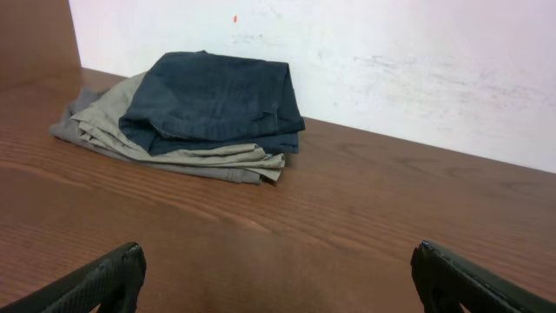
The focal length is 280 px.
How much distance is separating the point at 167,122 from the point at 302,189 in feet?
0.661

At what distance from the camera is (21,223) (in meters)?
0.276

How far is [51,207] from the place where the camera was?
29.8 centimetres

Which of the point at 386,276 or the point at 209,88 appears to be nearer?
the point at 386,276

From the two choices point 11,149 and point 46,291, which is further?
point 11,149

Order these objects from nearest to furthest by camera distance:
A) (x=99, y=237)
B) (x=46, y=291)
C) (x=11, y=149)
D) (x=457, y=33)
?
(x=46, y=291), (x=99, y=237), (x=11, y=149), (x=457, y=33)

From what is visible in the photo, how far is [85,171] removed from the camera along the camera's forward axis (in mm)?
354

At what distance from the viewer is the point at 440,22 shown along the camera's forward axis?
0.488m

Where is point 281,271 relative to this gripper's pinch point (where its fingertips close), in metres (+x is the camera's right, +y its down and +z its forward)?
(0.002, 0.080, 0.185)

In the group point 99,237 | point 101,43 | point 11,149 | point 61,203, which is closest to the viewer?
point 99,237

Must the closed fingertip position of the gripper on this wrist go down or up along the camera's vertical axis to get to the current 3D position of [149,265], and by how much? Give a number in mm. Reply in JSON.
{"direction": "down", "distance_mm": 67}

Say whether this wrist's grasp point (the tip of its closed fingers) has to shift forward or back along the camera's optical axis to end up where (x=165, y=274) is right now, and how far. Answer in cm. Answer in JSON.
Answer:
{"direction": "forward", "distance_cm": 16.1}

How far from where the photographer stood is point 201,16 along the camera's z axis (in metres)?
0.545

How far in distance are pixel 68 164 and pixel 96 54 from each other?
37.4 cm

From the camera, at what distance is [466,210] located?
0.423 meters

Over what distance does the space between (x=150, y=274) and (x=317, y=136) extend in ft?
1.242

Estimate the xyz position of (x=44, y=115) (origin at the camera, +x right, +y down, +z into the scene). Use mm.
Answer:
(-381, -68, 451)

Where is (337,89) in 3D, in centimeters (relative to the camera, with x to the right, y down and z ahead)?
(11.7, -13.7, 57.4)

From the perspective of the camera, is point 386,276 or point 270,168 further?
point 270,168

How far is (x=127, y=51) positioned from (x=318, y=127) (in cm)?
44.2

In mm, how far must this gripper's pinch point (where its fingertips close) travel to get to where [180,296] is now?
190

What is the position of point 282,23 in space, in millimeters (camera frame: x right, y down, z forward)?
(5, -252, 528)

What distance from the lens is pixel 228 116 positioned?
15.82 inches

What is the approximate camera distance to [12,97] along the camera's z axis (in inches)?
18.93

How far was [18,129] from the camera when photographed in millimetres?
406

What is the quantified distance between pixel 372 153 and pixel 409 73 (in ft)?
0.561

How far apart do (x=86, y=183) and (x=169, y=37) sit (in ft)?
1.197
